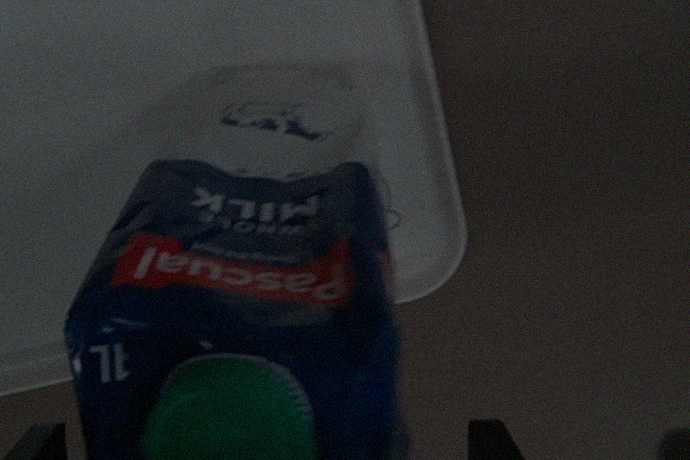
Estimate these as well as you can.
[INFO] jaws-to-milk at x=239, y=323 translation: 4 mm left, 34 mm up, 21 mm back.
